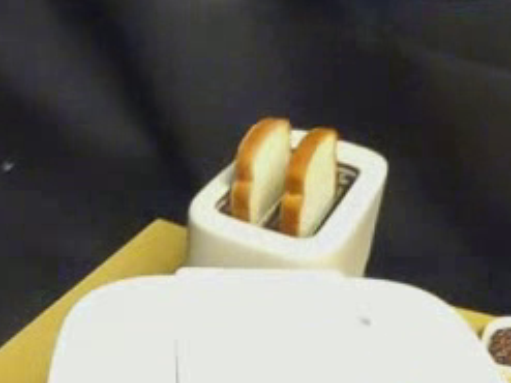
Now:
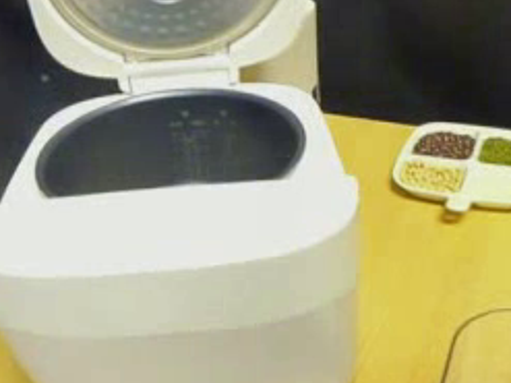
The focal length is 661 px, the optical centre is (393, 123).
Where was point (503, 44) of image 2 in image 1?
out of view
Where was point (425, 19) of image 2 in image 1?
[508, 187]
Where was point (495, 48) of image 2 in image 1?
out of view
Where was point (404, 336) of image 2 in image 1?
out of view
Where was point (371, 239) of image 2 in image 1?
out of view
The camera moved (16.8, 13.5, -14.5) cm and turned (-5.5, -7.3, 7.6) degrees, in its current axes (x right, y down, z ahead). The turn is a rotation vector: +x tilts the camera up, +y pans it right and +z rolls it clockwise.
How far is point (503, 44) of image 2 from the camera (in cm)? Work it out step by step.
Same point in image 1: out of view, so can't triangulate
Estimated depth ≈ 79.1 cm
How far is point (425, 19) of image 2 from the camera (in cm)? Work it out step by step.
Same point in image 1: (508, 187)
Lens distortion: too large to triangulate
Estimated depth ≈ 80.0 cm
